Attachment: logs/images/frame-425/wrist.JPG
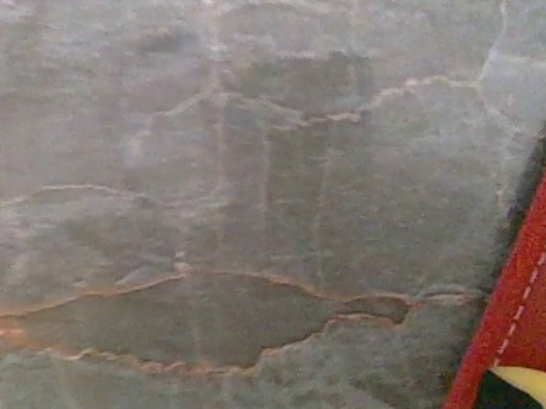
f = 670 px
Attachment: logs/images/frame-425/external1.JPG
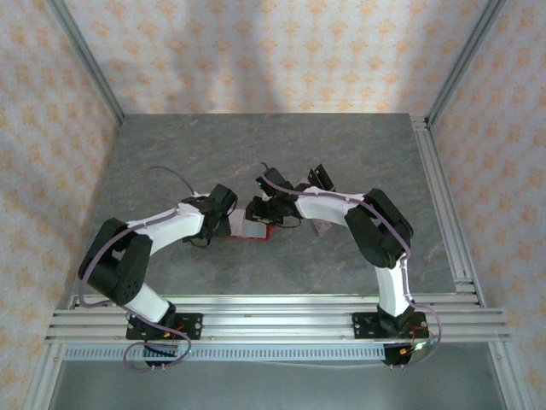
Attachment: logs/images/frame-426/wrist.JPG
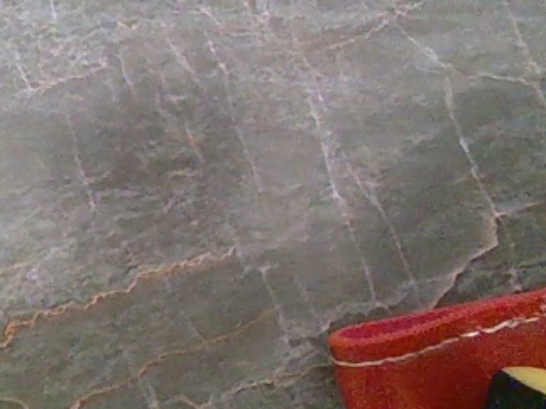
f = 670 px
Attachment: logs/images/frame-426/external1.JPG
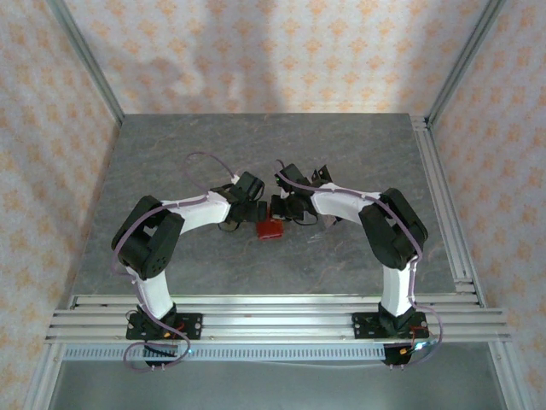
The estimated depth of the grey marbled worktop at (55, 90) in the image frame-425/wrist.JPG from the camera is 10.9 cm.
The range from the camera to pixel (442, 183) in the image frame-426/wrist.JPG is 10.9 cm.
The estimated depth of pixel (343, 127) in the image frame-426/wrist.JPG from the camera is 10.6 cm.
